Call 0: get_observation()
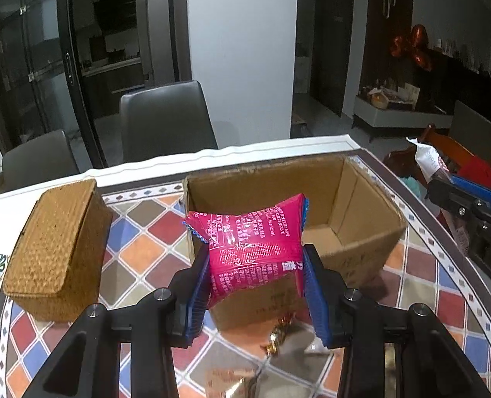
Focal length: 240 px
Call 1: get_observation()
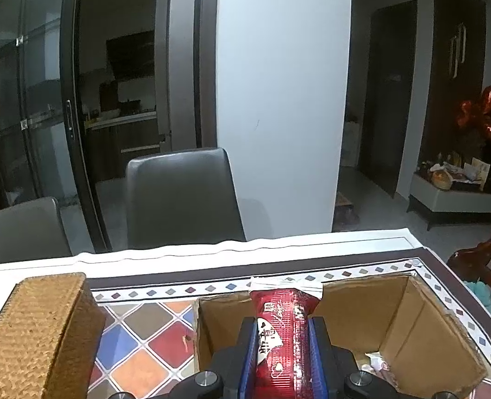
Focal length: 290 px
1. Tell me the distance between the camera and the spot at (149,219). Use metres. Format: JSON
{"estimate_m": 0.943}
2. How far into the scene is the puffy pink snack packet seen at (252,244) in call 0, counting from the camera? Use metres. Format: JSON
{"estimate_m": 0.110}
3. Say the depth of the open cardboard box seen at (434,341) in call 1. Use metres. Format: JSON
{"estimate_m": 0.214}
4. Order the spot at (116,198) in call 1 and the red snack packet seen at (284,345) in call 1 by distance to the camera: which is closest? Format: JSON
{"estimate": "red snack packet seen at (284,345) in call 1"}
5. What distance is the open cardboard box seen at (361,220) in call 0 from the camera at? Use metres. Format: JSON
{"estimate_m": 0.316}
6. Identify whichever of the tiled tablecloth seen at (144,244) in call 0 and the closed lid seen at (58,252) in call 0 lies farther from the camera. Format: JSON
{"estimate": "tiled tablecloth"}
